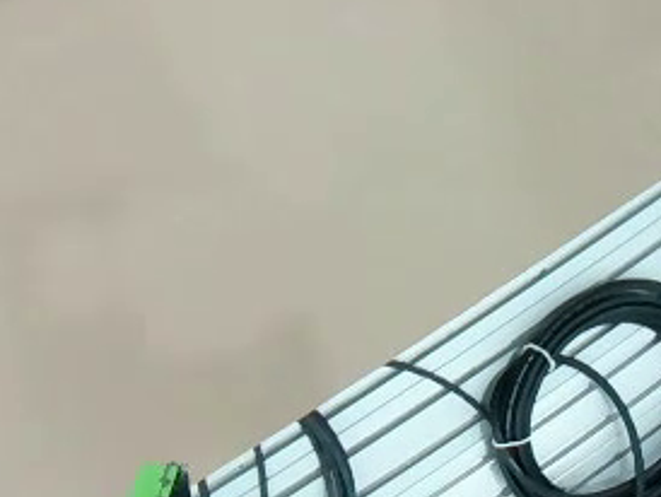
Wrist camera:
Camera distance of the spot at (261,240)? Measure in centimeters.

Roughly 37.3 centimeters from the viewpoint.

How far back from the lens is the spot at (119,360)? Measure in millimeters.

370 millimeters.

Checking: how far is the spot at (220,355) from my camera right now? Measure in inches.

About 14.9 inches.

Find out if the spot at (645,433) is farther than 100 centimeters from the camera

Nope

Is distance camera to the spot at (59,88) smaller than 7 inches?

Nope

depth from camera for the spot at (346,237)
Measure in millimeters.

Roughly 379 millimeters from the viewpoint.

